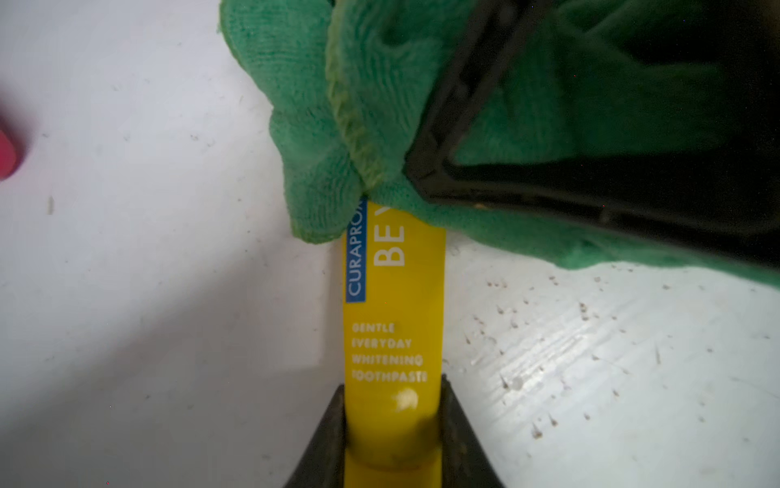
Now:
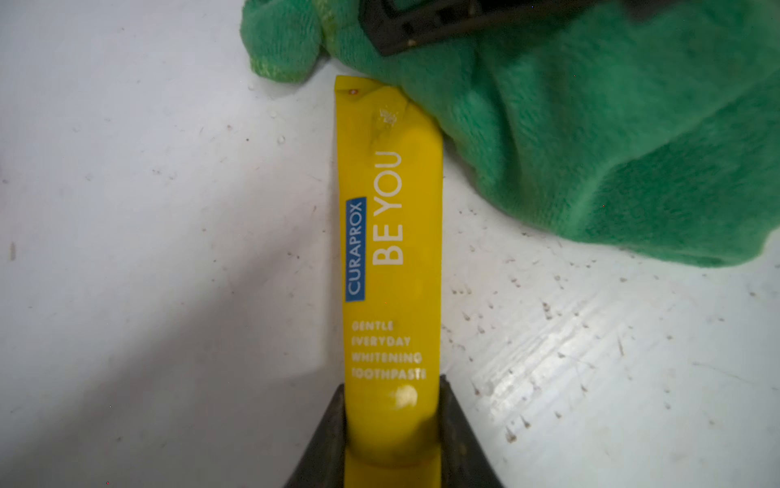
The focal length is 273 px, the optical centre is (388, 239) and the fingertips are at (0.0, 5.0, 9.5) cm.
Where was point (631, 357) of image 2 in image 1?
[668, 366]
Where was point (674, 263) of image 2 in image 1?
[722, 275]
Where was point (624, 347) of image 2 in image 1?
[661, 355]
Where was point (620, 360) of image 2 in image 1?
[656, 368]
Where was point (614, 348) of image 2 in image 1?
[650, 356]
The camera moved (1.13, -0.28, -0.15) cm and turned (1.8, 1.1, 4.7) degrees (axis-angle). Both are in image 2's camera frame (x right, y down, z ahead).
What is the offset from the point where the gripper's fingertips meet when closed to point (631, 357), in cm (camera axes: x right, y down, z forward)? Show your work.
Same point in image 1: (668, 366)
Lens distortion: small
Corrected for the turn = (668, 366) rotated by (-1.8, -1.1, -4.7) degrees = (671, 351)
Parallax in x = 671 - 631 = 40 px
Pixels from centre = 671 - 388 = 283 px
Depth = (focal length × move right - pixels from centre × move ahead) / parallax = (273 × 1.13 - 283 × (-0.15)) / 40 = (308.49 - (-42.45)) / 40 = 350.94 / 40 = 8.8 cm
Right of the camera ≈ 7.8 cm
Down from the camera ≈ 3.5 cm
Offset = (right, down, depth) - fingertips = (7.8, 3.5, 8.8) - (0.0, 5.0, 9.5) = (7.8, -1.5, -0.7) cm
Would closing now pinch that exact spot? no
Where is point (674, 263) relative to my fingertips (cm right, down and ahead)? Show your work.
Same point in image 1: (722, 275)
Lens distortion: small
Corrected for the turn = (722, 275) rotated by (-1.8, -1.1, -4.7) degrees = (712, 256)
Parallax in x = 712 - 674 = 38 px
Pixels from centre = 712 - 388 = 324 px
Depth = (focal length × move right - pixels from centre × move ahead) / parallax = (273 × 1.13 - 324 × (-0.15)) / 38 = (308.49 - (-48.6)) / 38 = 357.09 / 38 = 9.4 cm
Right of the camera = (x - centre x) × depth / focal length = (674 - 388) × 9.4 / 273 = 9.8 cm
Down from the camera = (y - centre y) × depth / focal length = (263 - 239) × 9.4 / 273 = 0.8 cm
Offset = (right, down, depth) - fingertips = (9.8, 0.8, 9.4) - (0.0, 5.0, 9.5) = (9.8, -4.2, -0.1) cm
Would closing now pinch that exact spot? no
